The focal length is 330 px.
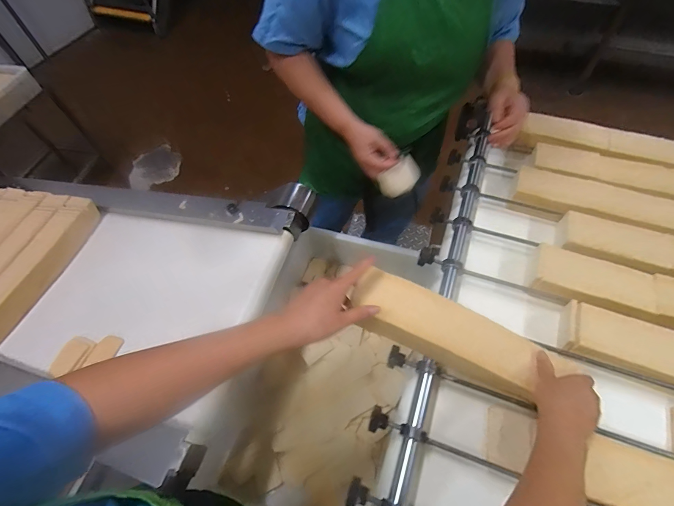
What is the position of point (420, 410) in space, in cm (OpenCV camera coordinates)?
(11.8, 22.2, 46.5)

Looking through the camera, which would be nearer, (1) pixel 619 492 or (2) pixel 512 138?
(1) pixel 619 492

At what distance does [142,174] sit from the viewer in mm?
2285

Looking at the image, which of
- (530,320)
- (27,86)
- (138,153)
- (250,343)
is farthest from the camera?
(138,153)

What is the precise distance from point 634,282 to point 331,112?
2.044 ft

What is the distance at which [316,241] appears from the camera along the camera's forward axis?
87.1cm

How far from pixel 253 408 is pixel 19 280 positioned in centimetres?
59.9

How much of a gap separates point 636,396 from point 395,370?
446mm

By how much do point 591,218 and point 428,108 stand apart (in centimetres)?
38.9

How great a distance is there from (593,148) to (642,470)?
633 mm

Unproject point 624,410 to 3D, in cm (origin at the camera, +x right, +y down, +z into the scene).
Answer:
(41.0, 22.4, 47.0)

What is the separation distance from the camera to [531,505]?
313 millimetres

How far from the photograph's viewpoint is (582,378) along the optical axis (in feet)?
1.470

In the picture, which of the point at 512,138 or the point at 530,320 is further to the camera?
the point at 512,138

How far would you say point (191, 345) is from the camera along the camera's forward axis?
347 mm

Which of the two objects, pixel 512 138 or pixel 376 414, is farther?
pixel 512 138

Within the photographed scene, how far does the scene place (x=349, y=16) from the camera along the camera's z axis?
1.988 ft

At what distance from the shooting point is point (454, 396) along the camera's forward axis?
0.516 meters

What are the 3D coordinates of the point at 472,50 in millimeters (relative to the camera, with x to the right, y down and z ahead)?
(266, -396, 645)

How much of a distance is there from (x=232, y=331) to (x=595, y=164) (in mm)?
781

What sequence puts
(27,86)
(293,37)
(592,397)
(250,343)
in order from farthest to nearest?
(27,86) → (293,37) → (592,397) → (250,343)

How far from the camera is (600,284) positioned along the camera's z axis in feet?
1.789

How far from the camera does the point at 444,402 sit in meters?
0.510
